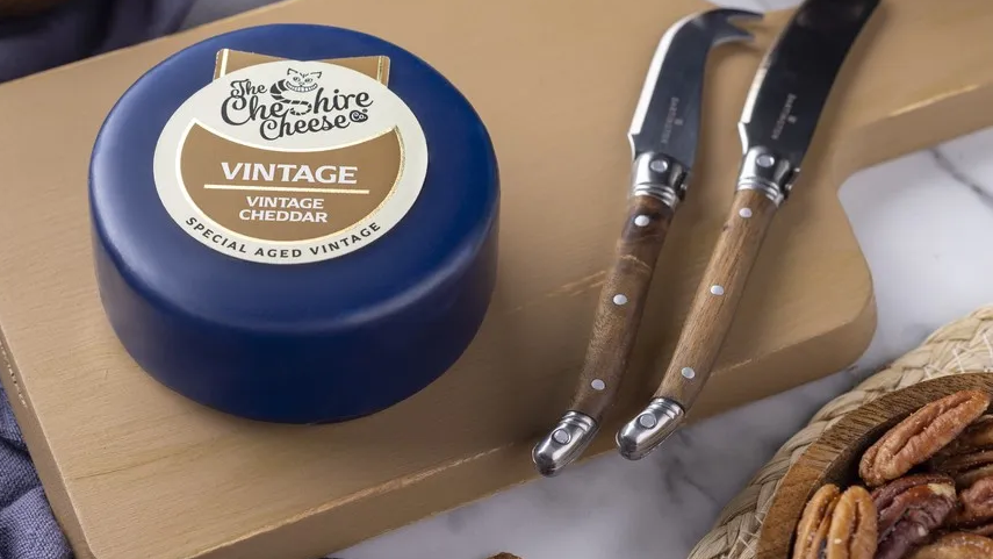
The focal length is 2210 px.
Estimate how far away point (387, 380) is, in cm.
45.8
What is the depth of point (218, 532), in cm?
45.4
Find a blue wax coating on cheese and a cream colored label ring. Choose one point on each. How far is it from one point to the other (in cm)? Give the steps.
Blue wax coating on cheese: at (312, 303), depth: about 43.7 cm
Cream colored label ring: at (290, 163), depth: about 45.4 cm
Offset across the image: about 2.9 cm
Depth offset = 45.4 - 43.7 = 1.7 cm
Straight-line distance = sqrt(offset across the image^2 + depth offset^2) = sqrt(2.9^2 + 1.7^2) = 3.4 cm
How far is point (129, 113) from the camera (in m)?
0.465
